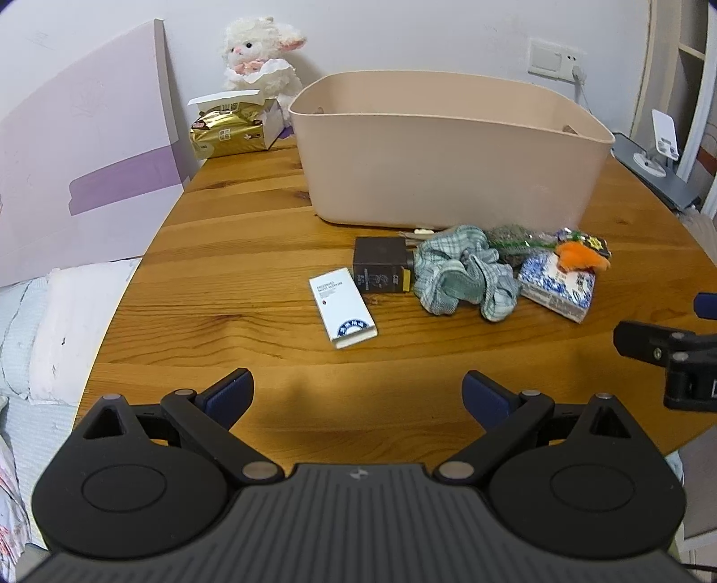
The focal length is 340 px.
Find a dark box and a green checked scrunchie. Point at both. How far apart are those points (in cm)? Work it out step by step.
Dark box: pixel (381, 271), depth ≈ 24.6 cm
Green checked scrunchie: pixel (464, 274), depth ≈ 21.2 cm
Offset in the image plane ≈ 5.3 cm
Depth offset = 24.6 - 21.2 = 3.4 cm
Straight-line distance = √(offset in the image plane² + depth offset²) = √(5.3² + 3.4²) = 6.3 cm
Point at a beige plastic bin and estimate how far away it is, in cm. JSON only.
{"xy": [452, 171], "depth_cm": 24.7}
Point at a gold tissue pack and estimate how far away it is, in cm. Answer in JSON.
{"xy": [233, 128], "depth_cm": 45.7}
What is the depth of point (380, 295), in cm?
26.3
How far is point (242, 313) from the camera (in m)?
0.260
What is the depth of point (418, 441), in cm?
18.3
